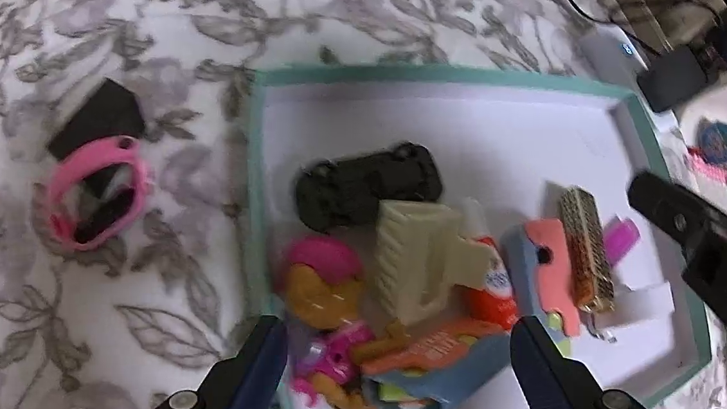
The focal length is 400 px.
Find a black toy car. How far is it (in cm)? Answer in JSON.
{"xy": [366, 188], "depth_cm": 19.0}
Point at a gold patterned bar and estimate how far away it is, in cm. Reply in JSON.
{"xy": [588, 255], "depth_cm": 21.2}
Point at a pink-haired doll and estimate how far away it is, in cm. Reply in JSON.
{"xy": [321, 281], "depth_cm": 15.8}
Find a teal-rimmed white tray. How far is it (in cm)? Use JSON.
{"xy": [443, 76], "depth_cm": 23.0}
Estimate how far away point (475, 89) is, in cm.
24.7
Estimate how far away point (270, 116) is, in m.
0.21
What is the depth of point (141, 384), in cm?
15.5
